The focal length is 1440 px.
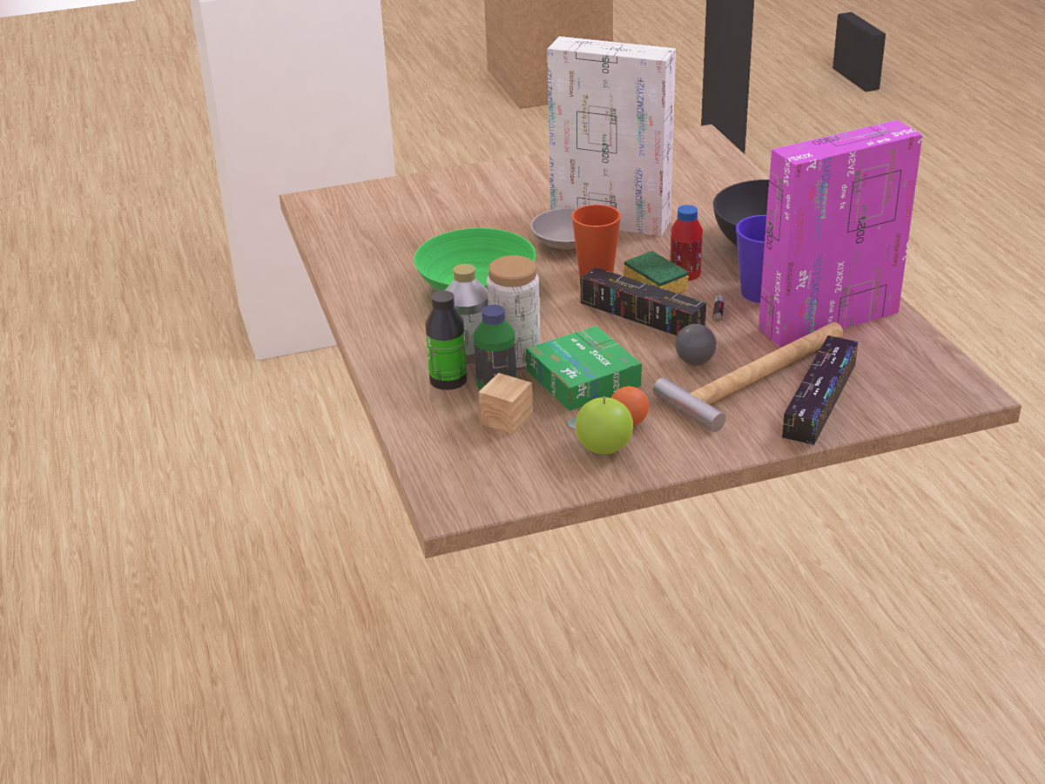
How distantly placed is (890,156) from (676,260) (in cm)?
37.6

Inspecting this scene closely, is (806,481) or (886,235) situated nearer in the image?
(886,235)

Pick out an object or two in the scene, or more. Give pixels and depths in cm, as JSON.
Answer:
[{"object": "box", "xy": [583, 367], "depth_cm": 192.1}]

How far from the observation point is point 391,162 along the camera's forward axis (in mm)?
3478

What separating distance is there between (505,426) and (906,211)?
640 mm

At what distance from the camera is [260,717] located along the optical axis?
2.638 meters

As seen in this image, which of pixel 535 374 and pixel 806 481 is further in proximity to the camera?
pixel 806 481

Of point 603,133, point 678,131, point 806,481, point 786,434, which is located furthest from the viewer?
point 806,481

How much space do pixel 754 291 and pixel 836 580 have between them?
99.5 cm

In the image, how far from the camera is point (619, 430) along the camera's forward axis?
5.845ft

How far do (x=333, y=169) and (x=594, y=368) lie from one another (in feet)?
5.555

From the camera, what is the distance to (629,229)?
2314 mm

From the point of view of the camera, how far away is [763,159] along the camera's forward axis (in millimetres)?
4560

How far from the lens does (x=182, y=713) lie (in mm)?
2652

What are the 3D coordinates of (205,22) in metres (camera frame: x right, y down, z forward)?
(-0.696, -0.813, 3.162)

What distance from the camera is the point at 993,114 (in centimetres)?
480.1

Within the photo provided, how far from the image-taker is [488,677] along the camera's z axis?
8.876 feet

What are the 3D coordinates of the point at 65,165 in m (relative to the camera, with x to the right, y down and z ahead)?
(-1.487, -0.739, 4.683)
